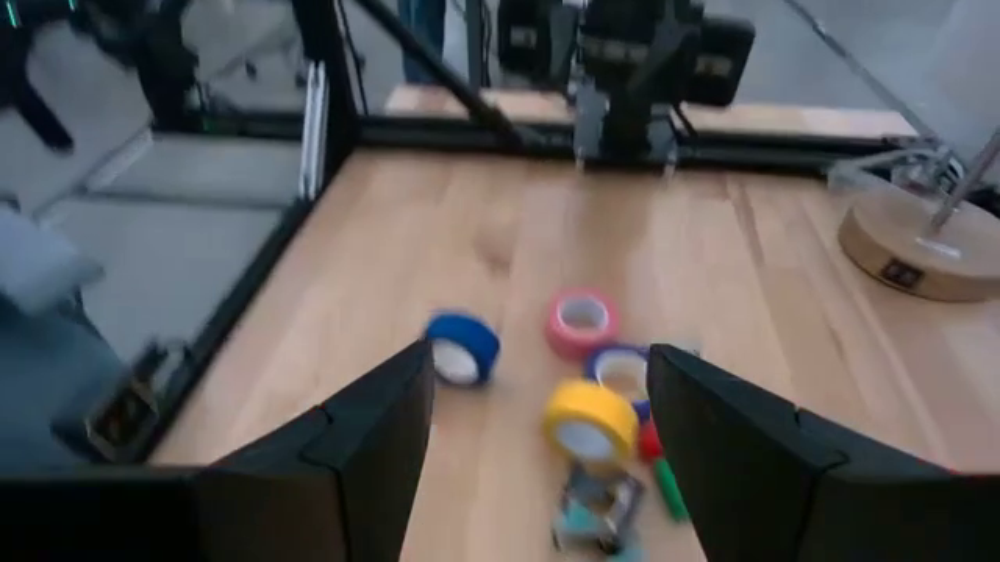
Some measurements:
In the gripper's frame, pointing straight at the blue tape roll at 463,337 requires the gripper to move down.
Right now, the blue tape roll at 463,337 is 10.1 inches from the gripper tips.
